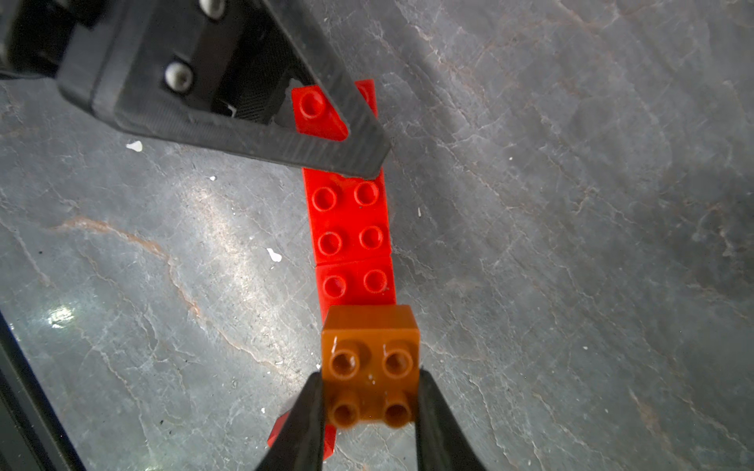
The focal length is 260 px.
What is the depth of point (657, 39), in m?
0.181
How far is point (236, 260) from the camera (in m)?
0.184
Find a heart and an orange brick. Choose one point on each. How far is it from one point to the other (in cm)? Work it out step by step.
Heart: at (350, 228), depth ≈ 10.3 cm
Orange brick: at (370, 338), depth ≈ 8.4 cm
Gap in the image plane ≈ 3.4 cm
Depth gap = 10.3 - 8.4 = 1.9 cm
Distance = sqrt(gap in the image plane^2 + depth gap^2) = sqrt(3.4^2 + 1.9^2) = 3.9 cm
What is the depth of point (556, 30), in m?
0.180
